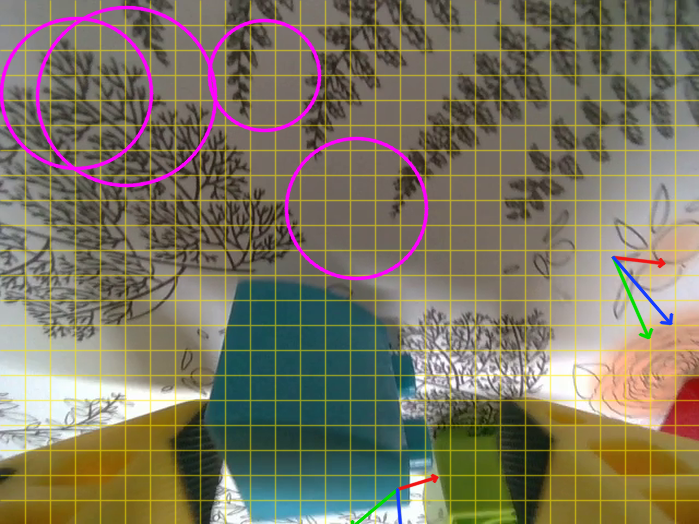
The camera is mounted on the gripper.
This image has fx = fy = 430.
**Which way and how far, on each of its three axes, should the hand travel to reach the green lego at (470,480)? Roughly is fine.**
Travel 3 cm right, 2 cm down and 0 cm back.

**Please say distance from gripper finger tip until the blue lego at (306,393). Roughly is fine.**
I'd put it at 3 cm.

